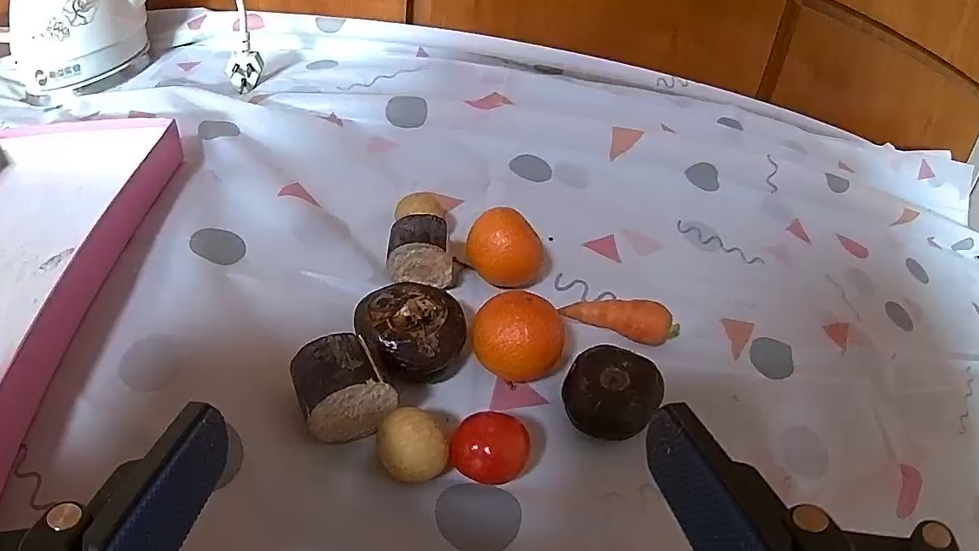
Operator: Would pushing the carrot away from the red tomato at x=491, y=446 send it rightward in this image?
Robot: Yes
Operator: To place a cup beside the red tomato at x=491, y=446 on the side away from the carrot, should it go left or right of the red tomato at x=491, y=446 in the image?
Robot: Left
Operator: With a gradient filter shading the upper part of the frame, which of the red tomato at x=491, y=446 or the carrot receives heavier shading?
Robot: The carrot
